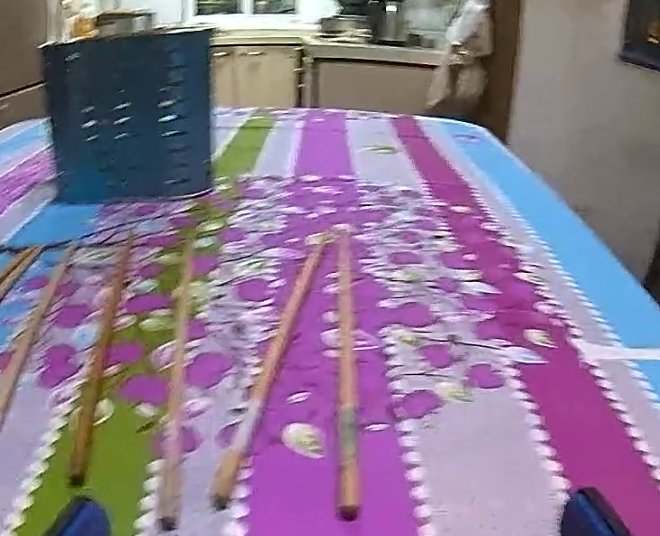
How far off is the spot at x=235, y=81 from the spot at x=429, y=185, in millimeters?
2870 mm
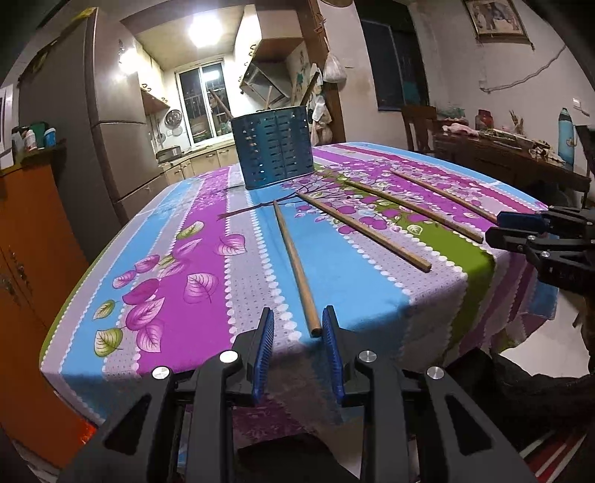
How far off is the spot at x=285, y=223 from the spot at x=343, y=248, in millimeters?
87 mm
